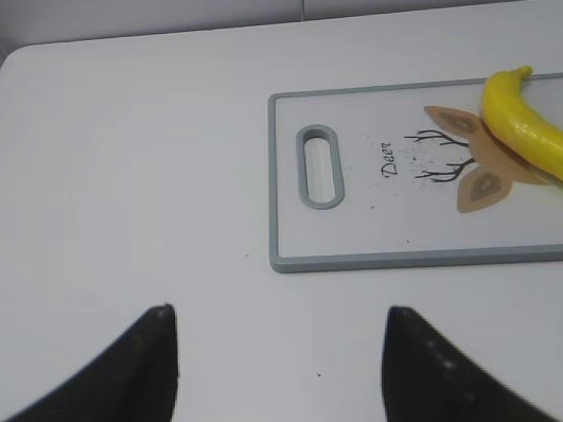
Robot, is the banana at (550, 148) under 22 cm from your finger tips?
no

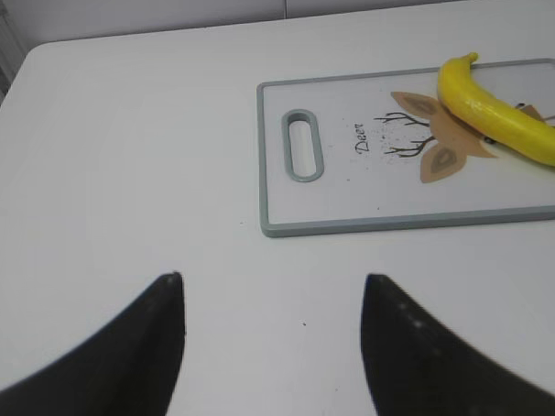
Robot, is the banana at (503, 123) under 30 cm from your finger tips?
no

